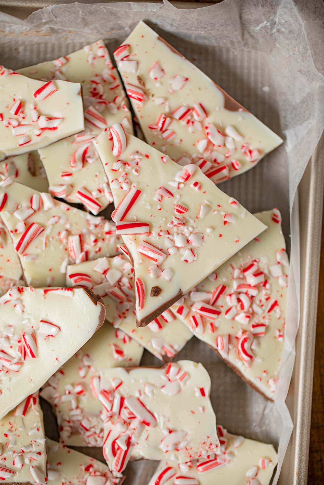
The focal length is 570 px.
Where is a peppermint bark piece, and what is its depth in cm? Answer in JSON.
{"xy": [168, 221], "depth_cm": 24.0}
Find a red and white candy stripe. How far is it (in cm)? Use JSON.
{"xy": [125, 205], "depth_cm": 23.9}
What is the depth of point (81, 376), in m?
0.249
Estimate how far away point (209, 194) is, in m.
0.244
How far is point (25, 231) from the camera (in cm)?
24.5
